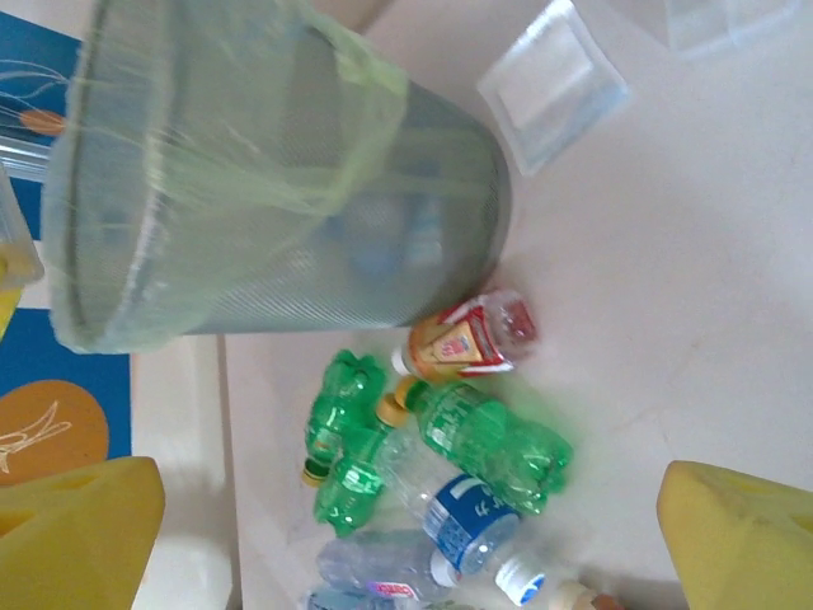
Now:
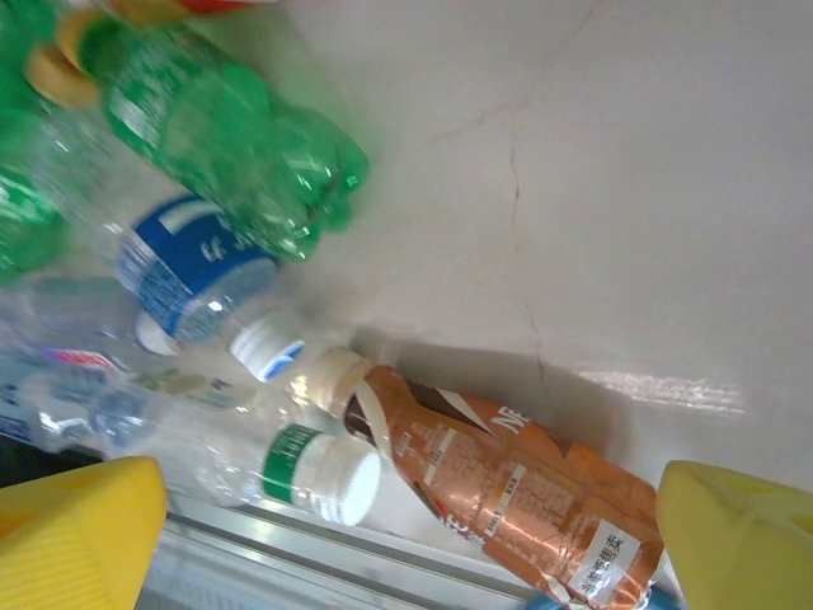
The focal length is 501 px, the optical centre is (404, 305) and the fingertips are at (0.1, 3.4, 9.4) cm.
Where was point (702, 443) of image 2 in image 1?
out of view
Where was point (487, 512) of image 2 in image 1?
out of view
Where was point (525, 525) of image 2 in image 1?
out of view
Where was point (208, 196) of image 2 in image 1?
[477, 475]
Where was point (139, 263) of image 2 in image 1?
[438, 518]
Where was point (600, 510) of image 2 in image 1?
out of view
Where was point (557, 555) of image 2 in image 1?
out of view
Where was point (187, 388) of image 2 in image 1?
out of view
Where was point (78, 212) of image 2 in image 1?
[401, 488]
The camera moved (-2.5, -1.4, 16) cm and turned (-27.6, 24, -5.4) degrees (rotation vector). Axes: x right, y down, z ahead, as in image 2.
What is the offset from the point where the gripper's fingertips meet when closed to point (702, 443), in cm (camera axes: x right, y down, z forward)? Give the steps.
Match in image 1: out of view, so can't triangulate
Depth by eye ~ 20.3 cm
Right of the camera ~ 12.3 cm
Down from the camera ~ 5.7 cm
Offset = (right, down, depth) - fingertips = (12.3, 5.7, 20.3) - (0.1, 3.4, 9.4) = (12.2, 2.3, 10.9) cm
Between the fingers? no
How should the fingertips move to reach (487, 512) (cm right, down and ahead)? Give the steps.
Match in image 1: out of view, so can't triangulate
Depth by eye ~ 18.7 cm
Right of the camera = (x - centre x) * depth / focal length = (487 - 404) * 18.7 / 501 = 3.1 cm
Down from the camera = (y - centre y) * depth / focal length = (512 - 305) * 18.7 / 501 = 7.7 cm
Offset = (right, down, depth) - fingertips = (3.1, 7.7, 18.7) - (0.1, 3.4, 9.4) = (3.0, 4.3, 9.3) cm
Between the fingers? no
